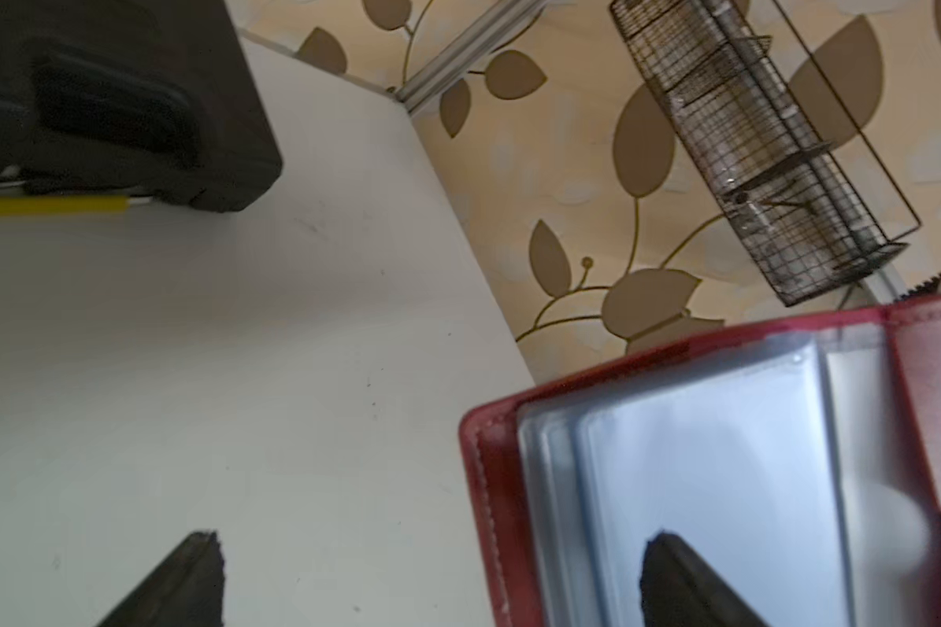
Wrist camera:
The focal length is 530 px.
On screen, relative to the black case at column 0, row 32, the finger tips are lower.
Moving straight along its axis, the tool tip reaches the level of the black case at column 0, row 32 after 8.4 inches.
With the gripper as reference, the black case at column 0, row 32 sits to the left.
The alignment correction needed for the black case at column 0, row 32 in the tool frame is 8.3 inches to the left and 2.6 inches up.
